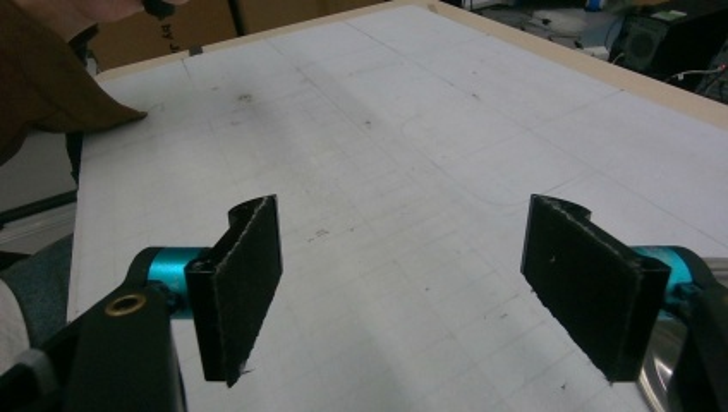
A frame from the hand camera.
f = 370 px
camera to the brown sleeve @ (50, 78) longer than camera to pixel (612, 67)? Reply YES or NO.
NO
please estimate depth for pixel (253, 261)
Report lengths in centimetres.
8.5
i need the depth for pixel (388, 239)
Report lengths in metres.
0.253
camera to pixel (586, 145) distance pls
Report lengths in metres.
0.311
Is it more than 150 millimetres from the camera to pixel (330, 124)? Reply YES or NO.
YES
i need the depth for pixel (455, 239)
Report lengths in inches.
9.8
